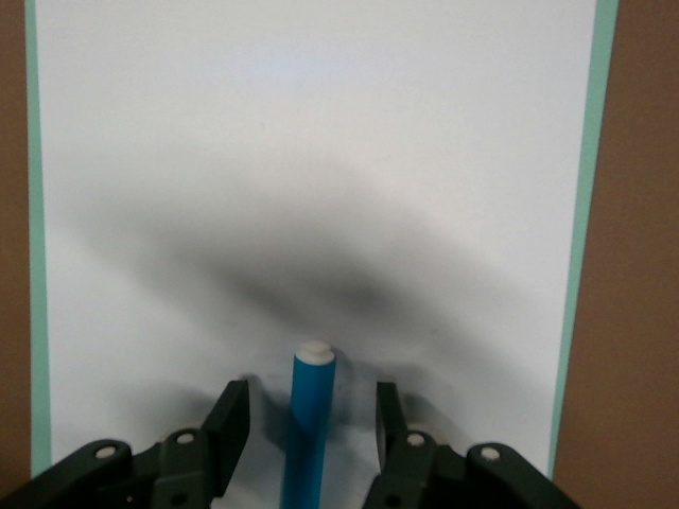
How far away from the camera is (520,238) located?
0.163 metres

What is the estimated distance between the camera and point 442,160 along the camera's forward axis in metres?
0.160

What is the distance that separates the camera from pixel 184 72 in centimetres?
15.6

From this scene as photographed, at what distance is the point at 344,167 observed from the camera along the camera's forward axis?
16.0 centimetres

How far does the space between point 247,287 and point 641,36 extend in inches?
7.11

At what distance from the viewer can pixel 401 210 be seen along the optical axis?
162 mm

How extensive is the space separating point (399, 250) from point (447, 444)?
0.277 feet

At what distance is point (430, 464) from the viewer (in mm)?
105

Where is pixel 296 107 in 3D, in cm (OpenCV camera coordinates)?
(-1.7, -5.7, 15.8)

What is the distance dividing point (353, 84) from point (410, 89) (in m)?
0.022

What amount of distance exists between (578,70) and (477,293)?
0.308 ft

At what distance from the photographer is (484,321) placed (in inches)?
6.55

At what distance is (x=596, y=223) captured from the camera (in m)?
0.163

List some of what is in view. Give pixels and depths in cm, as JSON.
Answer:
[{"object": "blue marker", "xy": [310, 425], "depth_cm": 15.9}]

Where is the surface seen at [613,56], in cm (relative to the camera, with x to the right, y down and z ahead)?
(10.4, -7.7, 15.6)
